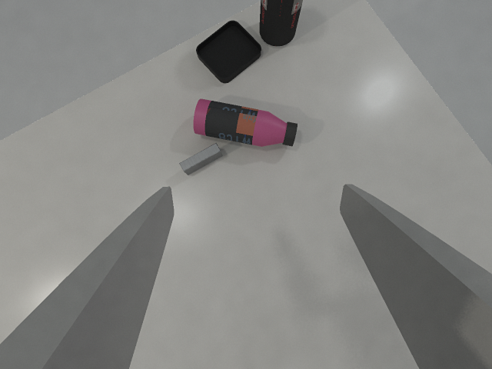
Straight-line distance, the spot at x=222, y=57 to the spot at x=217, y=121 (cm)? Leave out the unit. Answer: 12.3
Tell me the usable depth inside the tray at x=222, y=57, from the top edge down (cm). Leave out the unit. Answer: 0.9
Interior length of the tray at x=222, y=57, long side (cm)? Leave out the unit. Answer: 7.3
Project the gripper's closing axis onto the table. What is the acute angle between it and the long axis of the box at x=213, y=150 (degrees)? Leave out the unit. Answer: 29
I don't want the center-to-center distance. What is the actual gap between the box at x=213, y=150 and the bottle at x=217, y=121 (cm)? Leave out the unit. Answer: 0.8
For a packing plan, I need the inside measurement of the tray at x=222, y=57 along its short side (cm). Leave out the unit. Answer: 6.4
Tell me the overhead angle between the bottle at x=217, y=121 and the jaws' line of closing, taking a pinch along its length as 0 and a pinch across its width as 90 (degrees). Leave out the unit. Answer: 13
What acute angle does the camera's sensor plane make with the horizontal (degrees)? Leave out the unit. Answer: 9
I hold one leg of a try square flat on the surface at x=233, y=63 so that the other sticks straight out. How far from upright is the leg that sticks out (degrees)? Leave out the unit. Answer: 0
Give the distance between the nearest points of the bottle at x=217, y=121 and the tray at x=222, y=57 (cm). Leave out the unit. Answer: 4.3
